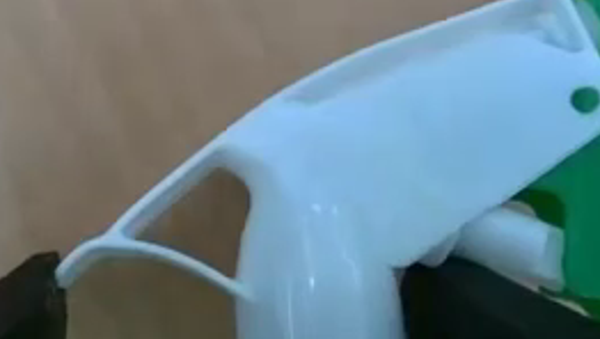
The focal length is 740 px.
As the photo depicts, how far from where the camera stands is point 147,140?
112mm

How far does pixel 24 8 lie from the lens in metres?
0.105

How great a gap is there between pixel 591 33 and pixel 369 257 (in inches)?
1.70

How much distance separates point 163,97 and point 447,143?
0.139ft

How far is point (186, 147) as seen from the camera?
0.371ft

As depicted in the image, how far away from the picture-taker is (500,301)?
91 millimetres

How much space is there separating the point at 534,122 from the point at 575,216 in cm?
1.4

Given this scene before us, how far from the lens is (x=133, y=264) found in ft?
0.370

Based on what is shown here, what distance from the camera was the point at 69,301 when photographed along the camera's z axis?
0.364 ft

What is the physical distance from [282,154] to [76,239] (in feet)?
0.129

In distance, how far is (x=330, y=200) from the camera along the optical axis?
3.56 inches

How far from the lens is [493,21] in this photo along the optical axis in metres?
0.103

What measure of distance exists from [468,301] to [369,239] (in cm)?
1.3

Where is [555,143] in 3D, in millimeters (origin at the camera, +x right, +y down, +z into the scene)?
(31, -3, 100)

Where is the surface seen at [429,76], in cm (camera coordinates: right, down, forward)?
(1.6, -1.2, 9.7)

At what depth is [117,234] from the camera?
10.2cm

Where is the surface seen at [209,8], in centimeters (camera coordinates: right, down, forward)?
(-1.4, -2.5, 11.2)

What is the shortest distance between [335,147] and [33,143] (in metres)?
0.047
